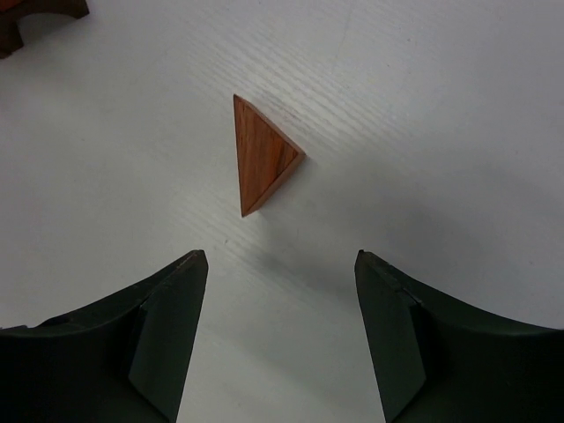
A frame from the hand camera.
Quick one: depth of the point at (138,14)?
(1) 104 millimetres (2) 192 millimetres
=> 2
Measure the point at (138,14) to the point at (222,138), straight line.
(1) 84 millimetres (2) 153 millimetres (3) 280 millimetres (4) 511 millimetres
=> 1
Which has the larger distance to the camera, the point at (251,321) or the point at (533,197)?
(1) the point at (533,197) (2) the point at (251,321)
=> 2
What depth would a depth sensor at the camera report for the point at (360,163)?
(1) 396 millimetres (2) 1885 millimetres (3) 181 millimetres (4) 864 millimetres
=> 3
Estimate the distance from the camera to the point at (230,408).
(1) 599 millimetres (2) 217 millimetres (3) 361 millimetres
=> 2
Find the depth of the point at (269,261).
(1) 55 millimetres (2) 104 millimetres (3) 378 millimetres (4) 198 millimetres
=> 4
Please tell me the depth of the point at (222,138) as seen from the camera.
(1) 90 millimetres (2) 193 millimetres
=> 2
